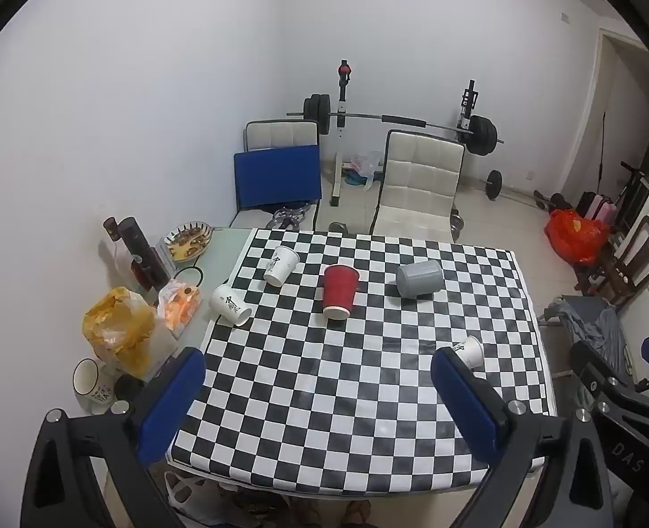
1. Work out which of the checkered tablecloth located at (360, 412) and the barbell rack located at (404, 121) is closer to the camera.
checkered tablecloth
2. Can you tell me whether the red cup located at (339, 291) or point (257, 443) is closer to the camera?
point (257, 443)
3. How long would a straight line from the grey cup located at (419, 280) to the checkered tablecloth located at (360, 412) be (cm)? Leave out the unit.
33.7
